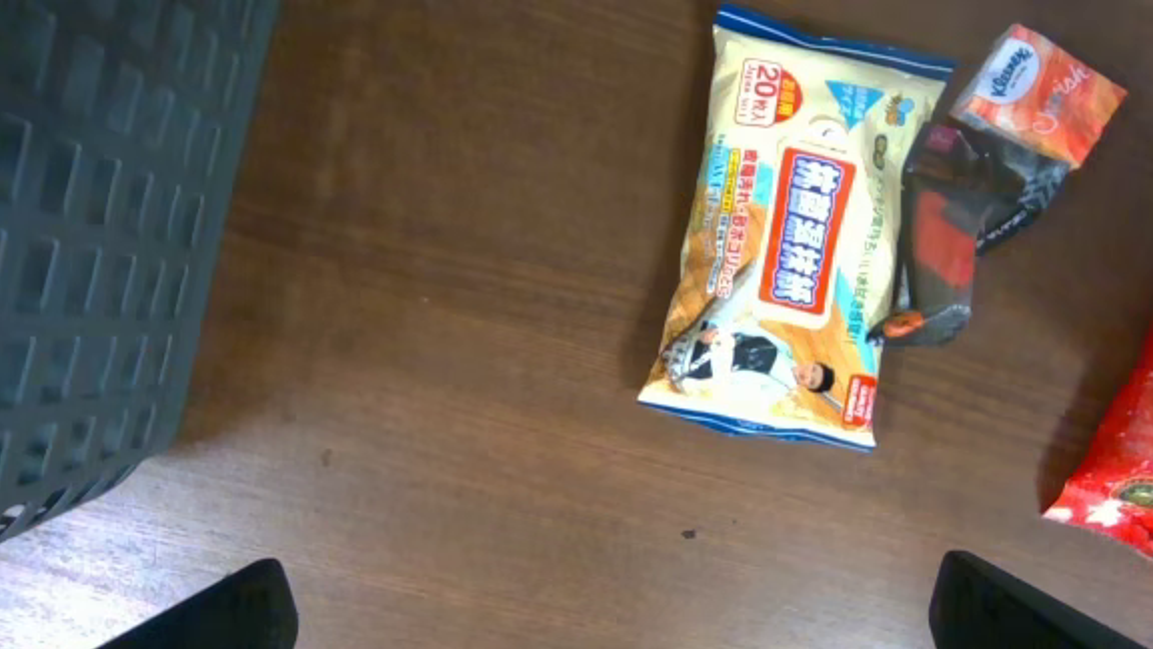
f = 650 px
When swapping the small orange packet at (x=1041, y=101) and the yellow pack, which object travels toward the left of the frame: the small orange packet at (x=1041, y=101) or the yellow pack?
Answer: the small orange packet
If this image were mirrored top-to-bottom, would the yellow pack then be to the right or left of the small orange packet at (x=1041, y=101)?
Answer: left
